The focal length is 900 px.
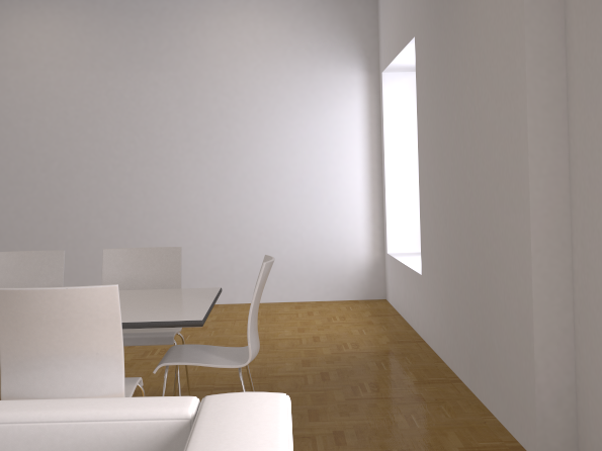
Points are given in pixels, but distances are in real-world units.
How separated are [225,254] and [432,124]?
153 inches

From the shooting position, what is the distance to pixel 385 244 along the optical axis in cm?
970

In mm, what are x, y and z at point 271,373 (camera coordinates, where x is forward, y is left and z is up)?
(6161, 200, -1006)

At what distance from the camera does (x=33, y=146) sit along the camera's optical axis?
31.8 ft

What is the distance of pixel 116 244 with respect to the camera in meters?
9.77

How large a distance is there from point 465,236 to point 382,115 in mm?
4279

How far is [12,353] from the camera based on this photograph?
3.44 m

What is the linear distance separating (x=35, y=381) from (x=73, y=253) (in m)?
6.50

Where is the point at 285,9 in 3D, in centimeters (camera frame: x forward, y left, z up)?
(970, 17, 236)

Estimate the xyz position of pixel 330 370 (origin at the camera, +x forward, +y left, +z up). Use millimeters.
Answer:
(6211, -201, -992)

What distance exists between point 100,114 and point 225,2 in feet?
6.00

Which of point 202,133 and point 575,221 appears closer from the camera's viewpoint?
point 575,221

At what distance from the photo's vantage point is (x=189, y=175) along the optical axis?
9.75 m

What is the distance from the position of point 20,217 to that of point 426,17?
5268 millimetres

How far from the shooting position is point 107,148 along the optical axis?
31.9 ft

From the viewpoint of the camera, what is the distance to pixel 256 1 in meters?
9.68

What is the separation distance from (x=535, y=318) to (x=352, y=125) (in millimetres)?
5913

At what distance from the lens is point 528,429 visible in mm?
4237

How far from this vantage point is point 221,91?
383 inches

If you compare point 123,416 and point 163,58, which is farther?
point 163,58

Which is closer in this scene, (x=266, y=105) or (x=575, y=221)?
(x=575, y=221)

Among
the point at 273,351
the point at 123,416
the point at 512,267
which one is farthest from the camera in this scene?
the point at 273,351

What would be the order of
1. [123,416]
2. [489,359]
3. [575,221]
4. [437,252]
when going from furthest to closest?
1. [437,252]
2. [489,359]
3. [575,221]
4. [123,416]
